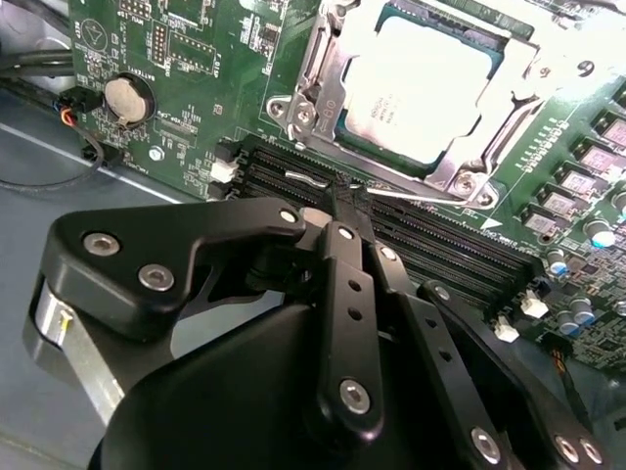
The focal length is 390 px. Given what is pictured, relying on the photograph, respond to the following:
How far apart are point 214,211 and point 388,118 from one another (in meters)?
0.079

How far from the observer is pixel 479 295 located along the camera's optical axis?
18.7 cm

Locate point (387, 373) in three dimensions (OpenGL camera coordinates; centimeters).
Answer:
(1.6, -3.0, -8.2)

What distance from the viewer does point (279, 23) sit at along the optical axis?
14.2cm

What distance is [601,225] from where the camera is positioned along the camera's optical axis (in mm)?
150

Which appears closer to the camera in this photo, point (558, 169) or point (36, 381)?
point (36, 381)

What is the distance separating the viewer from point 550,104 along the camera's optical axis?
13.4 centimetres

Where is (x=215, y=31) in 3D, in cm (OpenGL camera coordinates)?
(-3.7, 7.8, -14.9)

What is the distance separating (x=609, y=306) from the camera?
175 millimetres

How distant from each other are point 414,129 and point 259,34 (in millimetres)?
68

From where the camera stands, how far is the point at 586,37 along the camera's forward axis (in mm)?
120

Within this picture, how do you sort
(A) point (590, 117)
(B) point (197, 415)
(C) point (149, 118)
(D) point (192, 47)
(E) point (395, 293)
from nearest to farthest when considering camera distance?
(B) point (197, 415) < (E) point (395, 293) < (A) point (590, 117) < (D) point (192, 47) < (C) point (149, 118)

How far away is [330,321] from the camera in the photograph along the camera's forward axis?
77 mm

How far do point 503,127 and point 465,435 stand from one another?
10.8 centimetres

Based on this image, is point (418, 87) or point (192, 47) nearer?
point (418, 87)

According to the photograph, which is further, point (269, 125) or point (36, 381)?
point (269, 125)

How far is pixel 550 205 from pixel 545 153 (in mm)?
20

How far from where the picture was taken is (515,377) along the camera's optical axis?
0.091m

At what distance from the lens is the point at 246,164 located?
0.168 m

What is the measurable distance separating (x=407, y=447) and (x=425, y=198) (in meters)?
0.117

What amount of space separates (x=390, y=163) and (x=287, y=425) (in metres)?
0.118

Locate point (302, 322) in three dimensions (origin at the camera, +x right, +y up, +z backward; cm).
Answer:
(-0.2, -1.9, -8.4)

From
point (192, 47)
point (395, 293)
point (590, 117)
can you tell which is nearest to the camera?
point (395, 293)
